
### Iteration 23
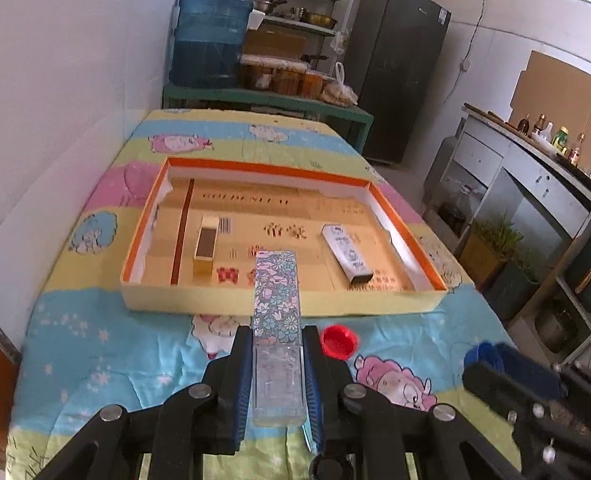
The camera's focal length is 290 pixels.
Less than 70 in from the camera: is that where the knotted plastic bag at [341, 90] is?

Yes.

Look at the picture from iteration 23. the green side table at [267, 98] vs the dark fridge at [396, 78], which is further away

The dark fridge.


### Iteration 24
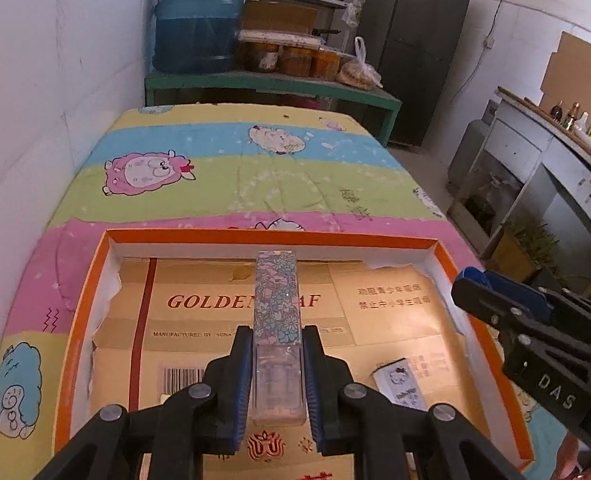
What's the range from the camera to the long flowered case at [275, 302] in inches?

~4.8 in.

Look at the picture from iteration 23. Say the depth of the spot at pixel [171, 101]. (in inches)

~35.1 in.

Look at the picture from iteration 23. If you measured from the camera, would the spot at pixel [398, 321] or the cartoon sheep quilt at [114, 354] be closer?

The cartoon sheep quilt at [114, 354].

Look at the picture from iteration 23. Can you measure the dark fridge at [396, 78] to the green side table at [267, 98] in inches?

~54.8 in.

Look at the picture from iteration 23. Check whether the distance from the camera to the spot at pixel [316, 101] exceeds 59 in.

No.

